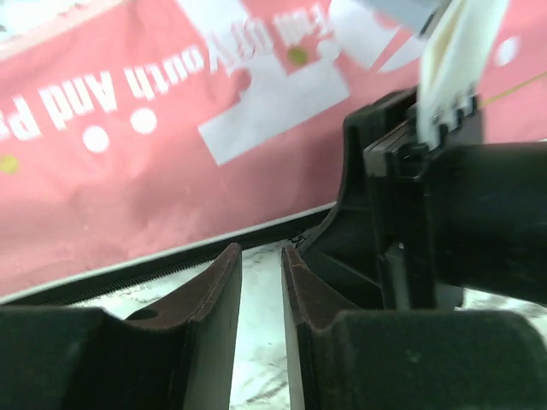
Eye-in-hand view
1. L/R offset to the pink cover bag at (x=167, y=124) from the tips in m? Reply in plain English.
My estimate is 0.058 metres to the left.
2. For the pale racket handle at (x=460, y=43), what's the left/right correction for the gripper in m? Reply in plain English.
About 0.066 metres to the right, I think.
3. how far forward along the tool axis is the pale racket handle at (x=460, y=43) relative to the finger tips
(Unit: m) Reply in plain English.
Around 0.029 metres to go.
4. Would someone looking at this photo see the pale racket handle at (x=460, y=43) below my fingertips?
No.
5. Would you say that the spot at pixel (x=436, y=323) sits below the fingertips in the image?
Yes.
